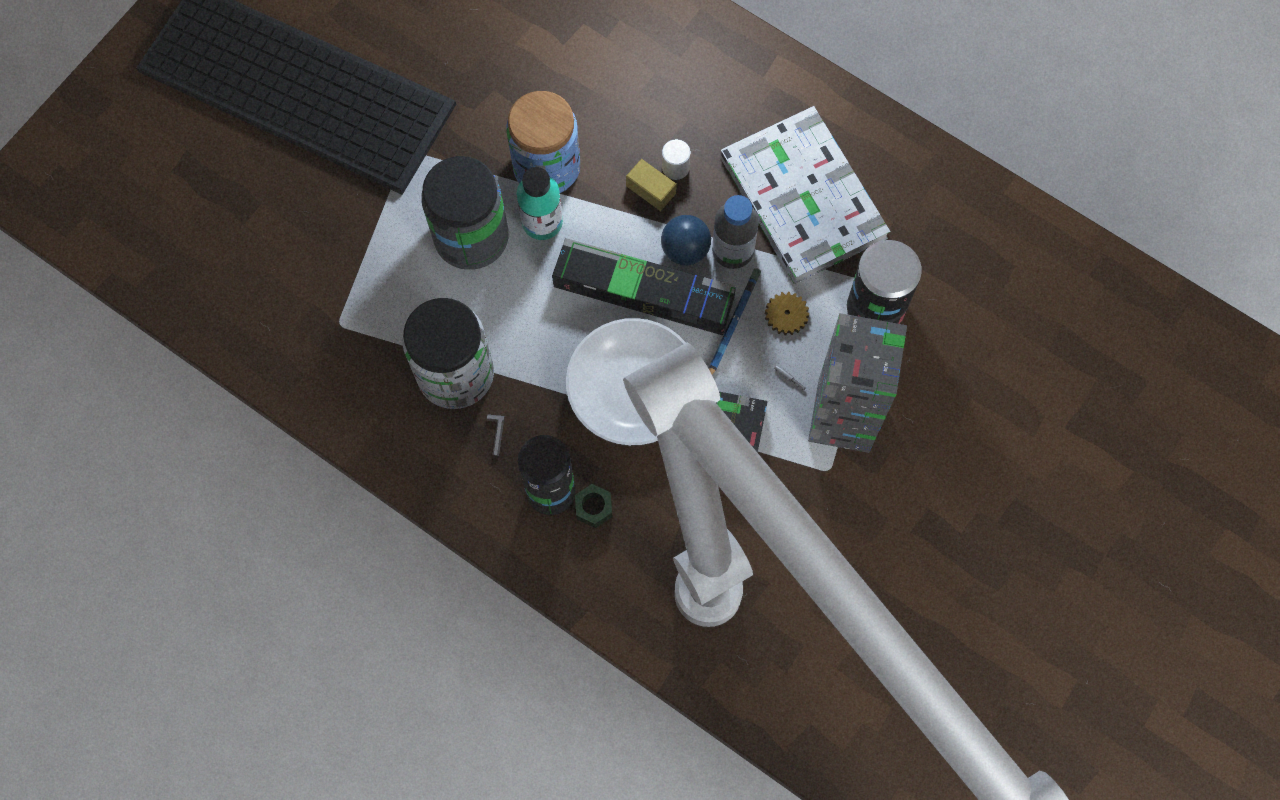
(1) How far back from the lens is the jar at 465,212? Reply in plain English.
Solution: The depth of the jar at 465,212 is 1.73 metres.
(2) Report the depth value at the cylinder at 676,159. Reply in plain English.
Solution: The range from the camera to the cylinder at 676,159 is 1.84 metres.
(3) Find the depth of the box at 643,286. Reply in plain English.
Solution: The camera is separated from the box at 643,286 by 1.80 metres.
(4) Can you tell how far pixel 254,22 is from the camera? Reply in plain English.
Solution: The estimated depth of pixel 254,22 from the camera is 1.92 metres.
